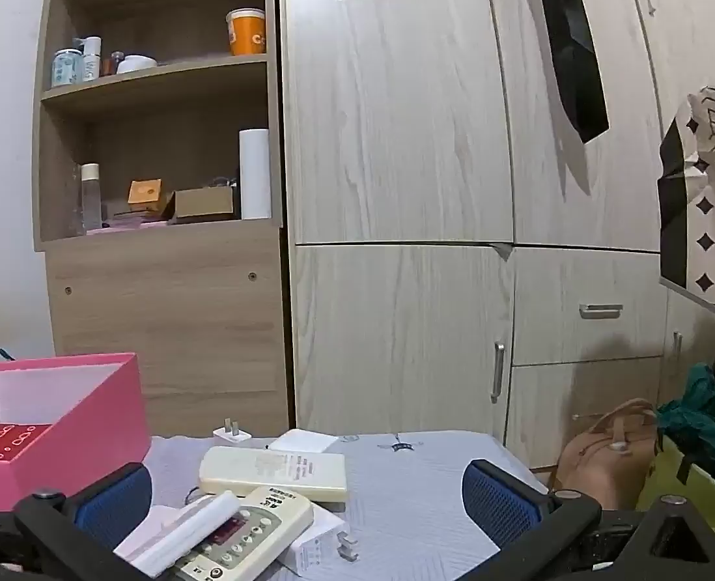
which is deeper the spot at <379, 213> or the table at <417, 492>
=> the spot at <379, 213>
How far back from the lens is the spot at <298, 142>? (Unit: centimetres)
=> ~76.9 cm
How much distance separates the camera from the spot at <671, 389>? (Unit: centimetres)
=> ~86.9 cm
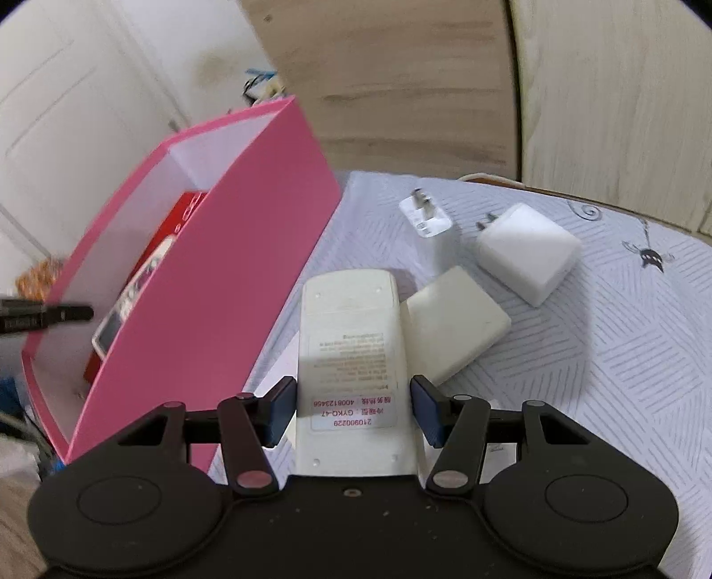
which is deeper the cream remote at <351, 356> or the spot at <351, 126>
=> the spot at <351, 126>
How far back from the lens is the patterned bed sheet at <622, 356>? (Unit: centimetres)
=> ~14.9 cm
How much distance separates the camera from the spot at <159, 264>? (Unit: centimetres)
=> ~14.7 cm
